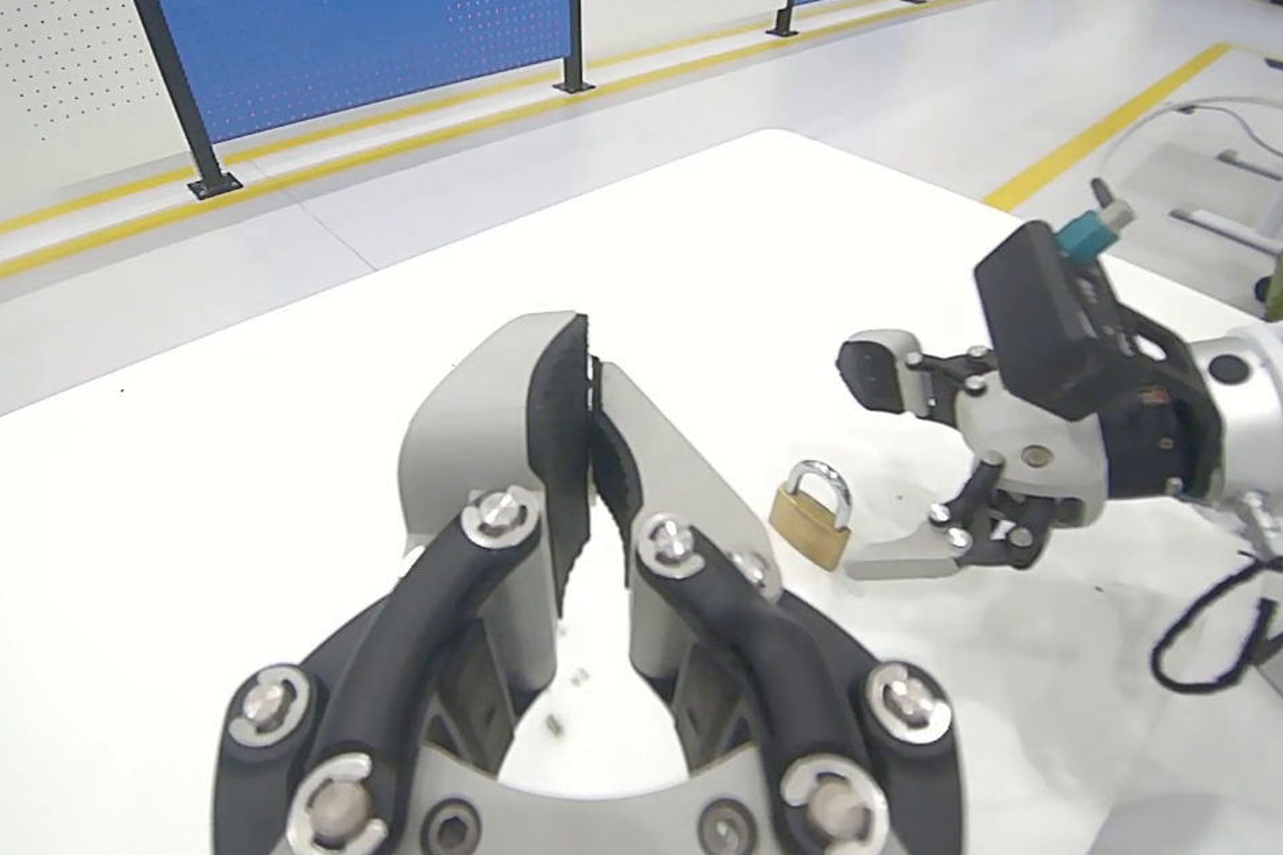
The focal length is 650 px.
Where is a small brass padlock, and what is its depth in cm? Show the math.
Location: (818, 530)
Edges: (781, 486), (850, 533)
Size in the image = sqrt((850 - 781)**2 + (533 - 486)**2) = 83 px
Physical size ~ 4.3 cm
Distance = focal length * physical size / size in the image = 650 * 4.3 / 83 = 33.7 cm
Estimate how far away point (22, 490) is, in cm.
39.4
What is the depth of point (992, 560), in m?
0.287
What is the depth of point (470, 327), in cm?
52.2
